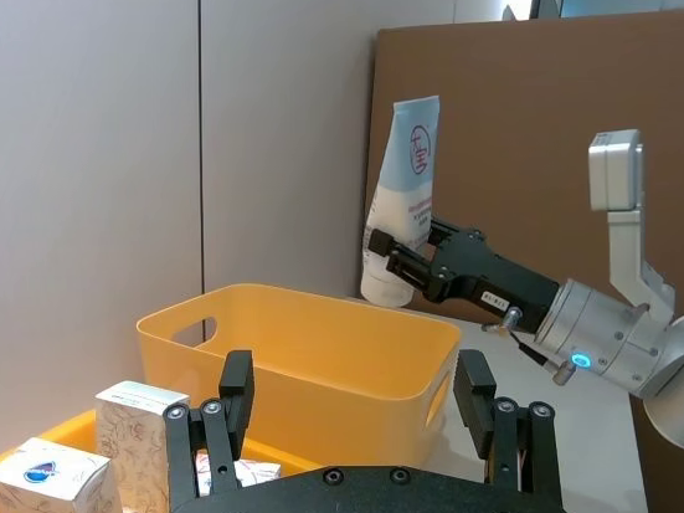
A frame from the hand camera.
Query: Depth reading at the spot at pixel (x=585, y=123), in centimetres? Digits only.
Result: 74.2
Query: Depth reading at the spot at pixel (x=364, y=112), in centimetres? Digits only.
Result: 91.1
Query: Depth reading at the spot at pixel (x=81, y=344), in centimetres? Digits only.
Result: 45.9
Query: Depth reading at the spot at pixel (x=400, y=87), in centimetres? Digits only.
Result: 87.7
